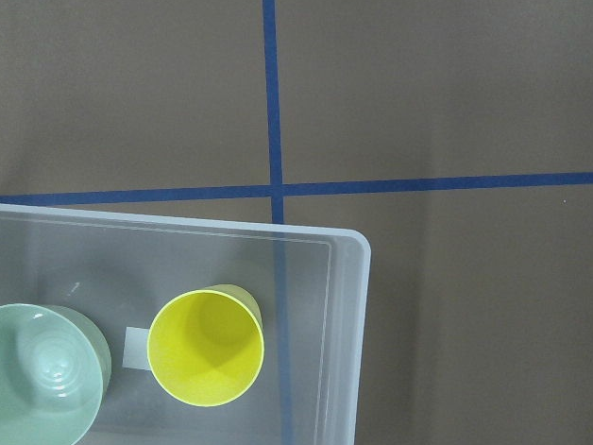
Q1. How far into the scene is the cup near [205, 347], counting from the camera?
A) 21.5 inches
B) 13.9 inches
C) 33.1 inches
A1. B) 13.9 inches

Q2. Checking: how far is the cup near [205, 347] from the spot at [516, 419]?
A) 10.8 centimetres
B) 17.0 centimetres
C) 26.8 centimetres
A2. C) 26.8 centimetres

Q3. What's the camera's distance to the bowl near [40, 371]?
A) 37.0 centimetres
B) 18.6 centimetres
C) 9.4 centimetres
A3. A) 37.0 centimetres

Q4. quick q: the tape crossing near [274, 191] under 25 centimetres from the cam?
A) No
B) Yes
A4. A) No

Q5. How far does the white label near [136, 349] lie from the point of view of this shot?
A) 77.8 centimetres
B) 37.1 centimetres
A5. B) 37.1 centimetres

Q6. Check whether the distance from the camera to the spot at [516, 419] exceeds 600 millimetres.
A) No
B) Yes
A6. A) No

